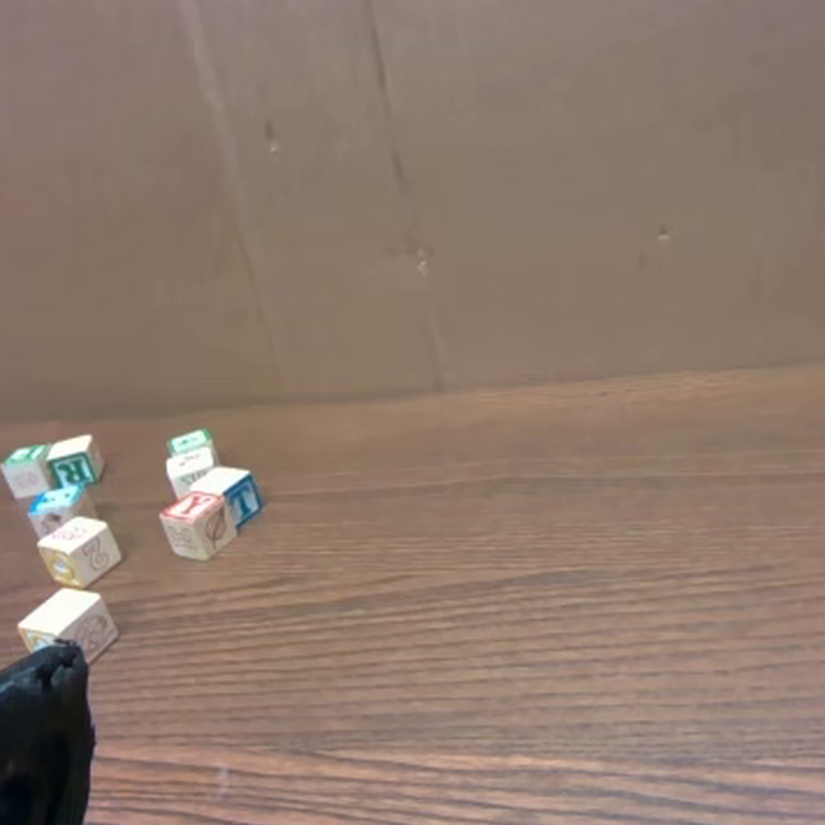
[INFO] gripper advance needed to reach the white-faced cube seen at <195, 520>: 31.9 cm.
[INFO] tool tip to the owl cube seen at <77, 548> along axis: 30.6 cm.
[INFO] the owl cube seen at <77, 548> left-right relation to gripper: Left.
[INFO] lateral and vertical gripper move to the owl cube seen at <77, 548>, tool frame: Left by 24.9 cm / down by 19.1 cm.
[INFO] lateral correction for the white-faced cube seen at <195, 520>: Left.
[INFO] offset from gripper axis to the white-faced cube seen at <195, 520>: Left by 18.0 cm / down by 17.9 cm.
